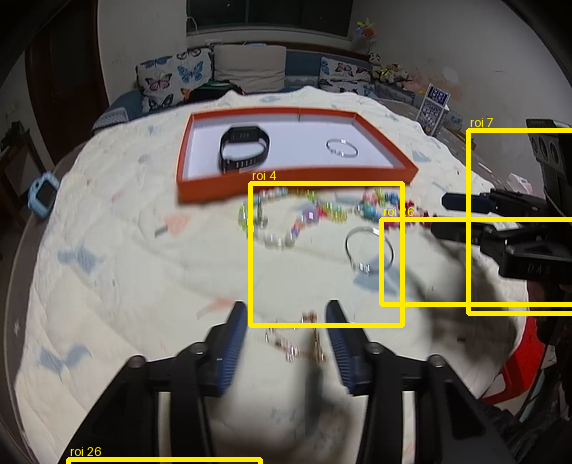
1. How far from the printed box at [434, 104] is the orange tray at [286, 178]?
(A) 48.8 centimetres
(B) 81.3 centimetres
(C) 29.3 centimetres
A
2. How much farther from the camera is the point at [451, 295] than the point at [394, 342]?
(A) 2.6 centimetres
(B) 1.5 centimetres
A
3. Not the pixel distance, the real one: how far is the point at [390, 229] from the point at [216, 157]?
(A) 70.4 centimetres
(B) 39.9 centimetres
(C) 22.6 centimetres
C
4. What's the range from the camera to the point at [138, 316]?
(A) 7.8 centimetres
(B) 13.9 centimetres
B
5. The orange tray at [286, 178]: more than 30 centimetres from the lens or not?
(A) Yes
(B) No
B
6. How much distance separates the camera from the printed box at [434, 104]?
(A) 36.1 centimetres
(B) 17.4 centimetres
A
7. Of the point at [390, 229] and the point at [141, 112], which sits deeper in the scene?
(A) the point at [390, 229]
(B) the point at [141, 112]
B
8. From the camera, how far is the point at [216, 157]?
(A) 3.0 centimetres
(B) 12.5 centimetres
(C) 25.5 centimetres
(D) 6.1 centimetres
C
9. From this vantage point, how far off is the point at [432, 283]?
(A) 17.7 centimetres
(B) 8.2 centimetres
A
